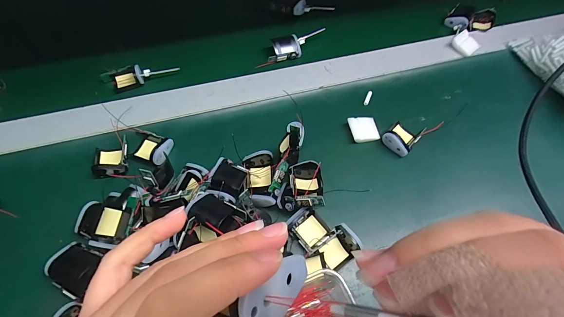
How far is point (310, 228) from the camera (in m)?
0.31
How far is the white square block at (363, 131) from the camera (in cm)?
39.1
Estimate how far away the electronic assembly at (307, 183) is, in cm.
32.8
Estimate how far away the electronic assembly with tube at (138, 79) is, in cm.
42.9
